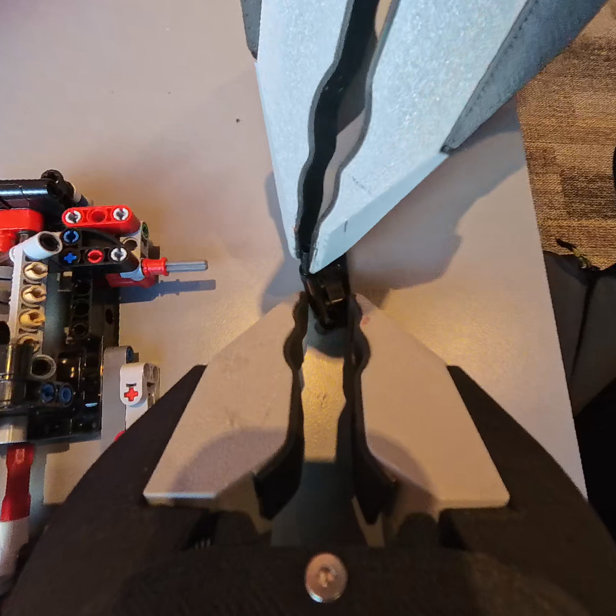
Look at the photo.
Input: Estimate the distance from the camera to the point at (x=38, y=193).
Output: Approx. 131 millimetres.
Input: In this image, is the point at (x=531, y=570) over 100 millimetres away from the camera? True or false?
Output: False.
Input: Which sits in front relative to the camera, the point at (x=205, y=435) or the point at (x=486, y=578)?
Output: The point at (x=486, y=578).
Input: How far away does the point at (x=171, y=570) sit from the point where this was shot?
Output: Approx. 49 millimetres.
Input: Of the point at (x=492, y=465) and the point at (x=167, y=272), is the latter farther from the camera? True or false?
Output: True.
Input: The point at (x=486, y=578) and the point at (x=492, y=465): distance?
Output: Approx. 24 millimetres.
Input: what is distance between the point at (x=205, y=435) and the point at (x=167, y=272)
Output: Approx. 85 millimetres.
